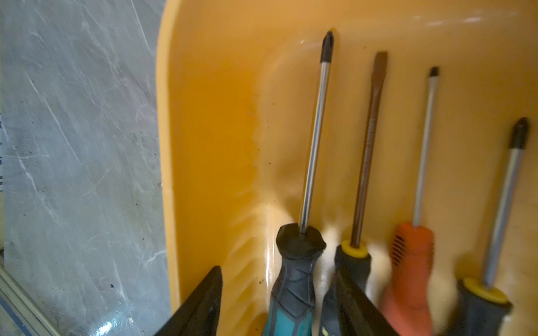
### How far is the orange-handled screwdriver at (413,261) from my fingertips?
75 millimetres

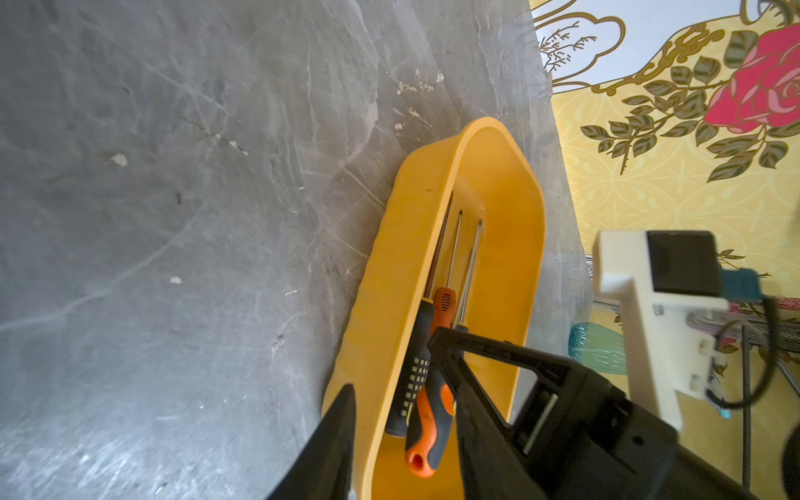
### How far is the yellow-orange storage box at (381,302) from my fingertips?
76 millimetres

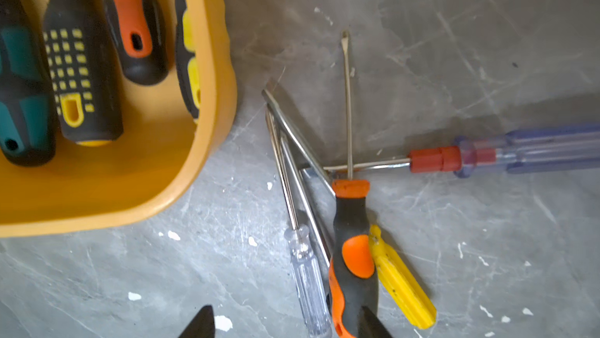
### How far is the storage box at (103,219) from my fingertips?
77 millimetres

